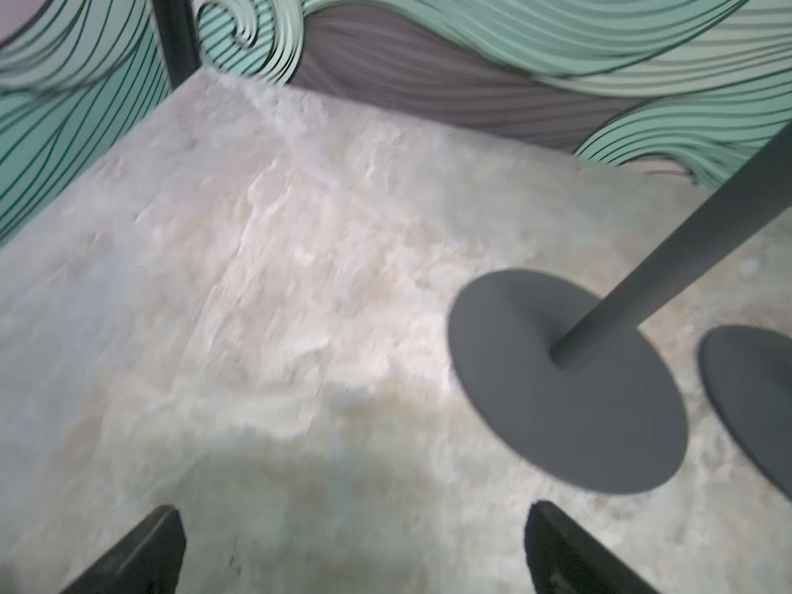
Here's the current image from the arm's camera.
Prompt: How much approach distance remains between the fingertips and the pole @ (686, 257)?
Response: about 0.072 m

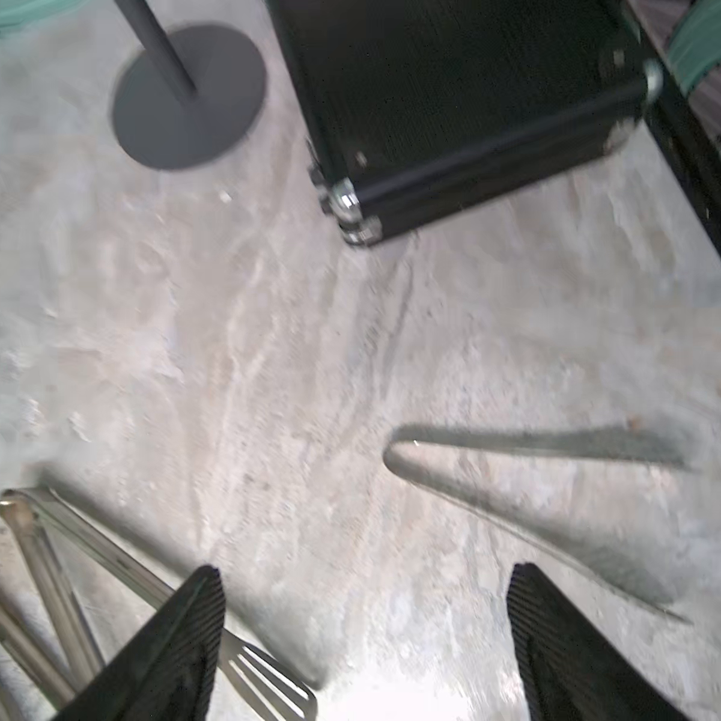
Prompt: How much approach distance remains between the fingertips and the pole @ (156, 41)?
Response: about 0.314 m

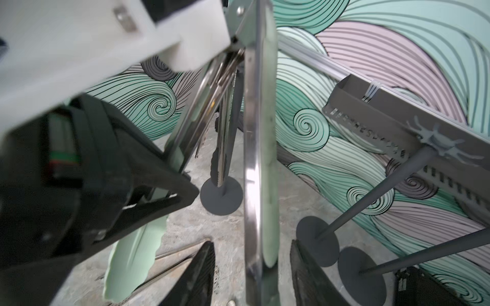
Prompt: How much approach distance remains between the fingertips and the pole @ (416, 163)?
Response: about 0.200 m

